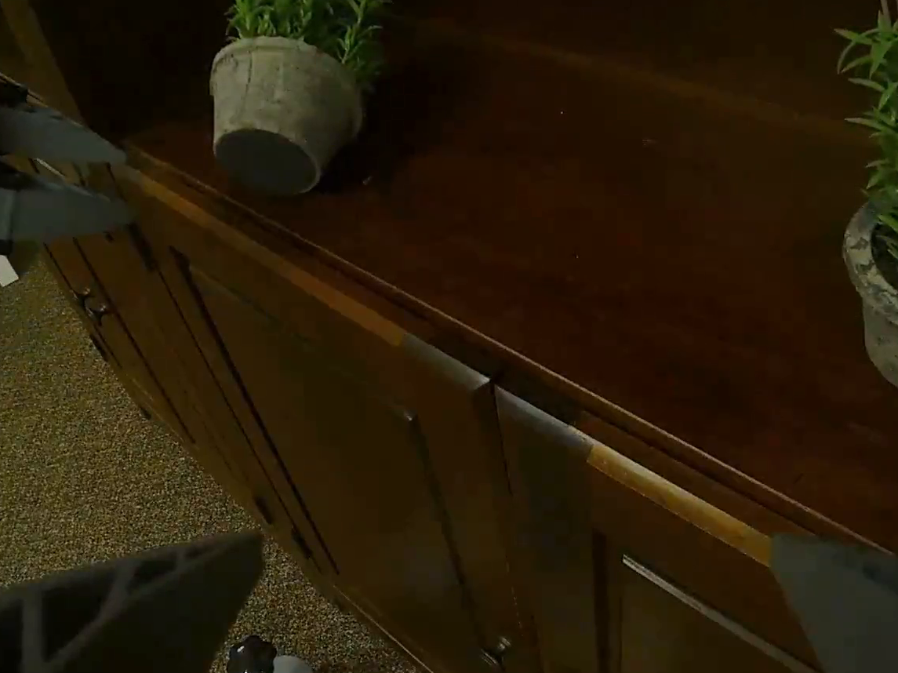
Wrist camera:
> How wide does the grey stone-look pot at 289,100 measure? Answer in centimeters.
9.0 cm or so.
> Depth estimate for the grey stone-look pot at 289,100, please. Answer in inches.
Maybe 17.3 in.
